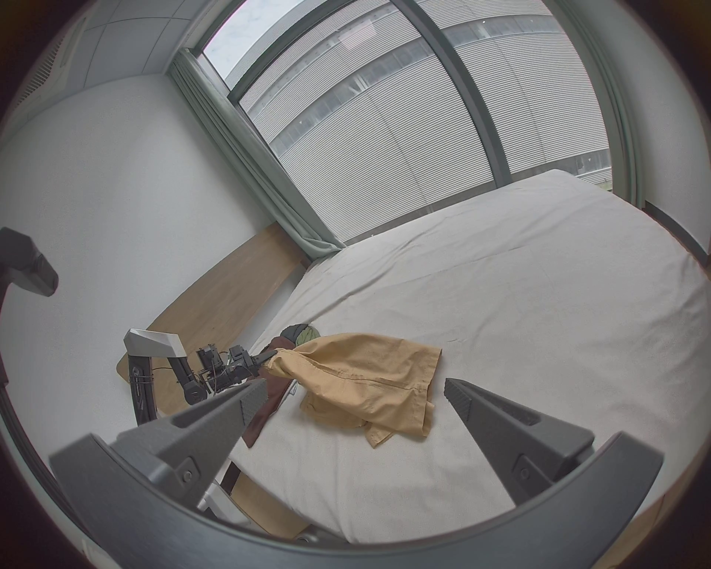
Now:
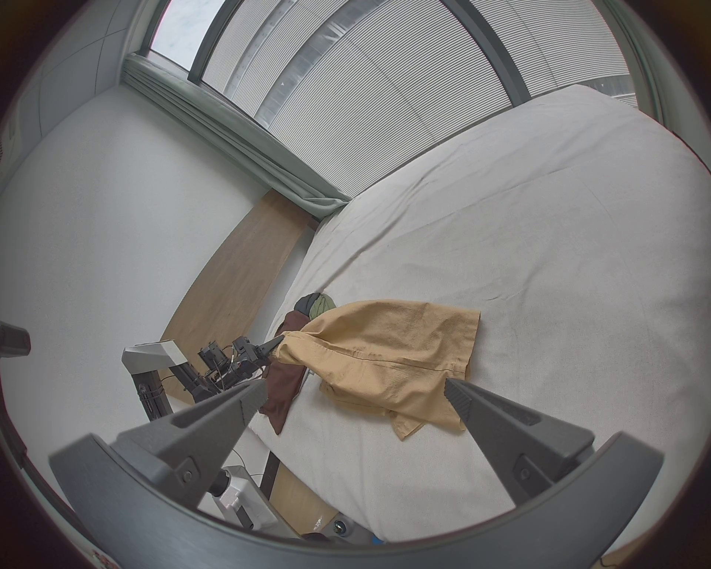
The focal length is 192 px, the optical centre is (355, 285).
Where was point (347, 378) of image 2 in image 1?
[332, 390]
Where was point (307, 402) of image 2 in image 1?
[284, 418]
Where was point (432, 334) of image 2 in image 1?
[404, 362]
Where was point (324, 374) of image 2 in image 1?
[312, 386]
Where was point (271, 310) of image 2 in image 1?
[254, 333]
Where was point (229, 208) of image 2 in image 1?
[233, 230]
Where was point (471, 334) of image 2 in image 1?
[433, 363]
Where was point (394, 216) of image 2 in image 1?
[381, 269]
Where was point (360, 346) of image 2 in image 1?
[344, 368]
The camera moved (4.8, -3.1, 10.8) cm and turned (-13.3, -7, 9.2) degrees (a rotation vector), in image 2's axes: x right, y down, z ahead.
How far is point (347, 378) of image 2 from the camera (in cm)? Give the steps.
In image 1: (332, 390)
Lens distortion: too large to triangulate
Depth by eye ≈ 35.0 cm
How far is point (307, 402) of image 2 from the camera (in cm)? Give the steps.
In image 1: (284, 418)
Lens distortion: too large to triangulate
Depth by eye ≈ 49.9 cm
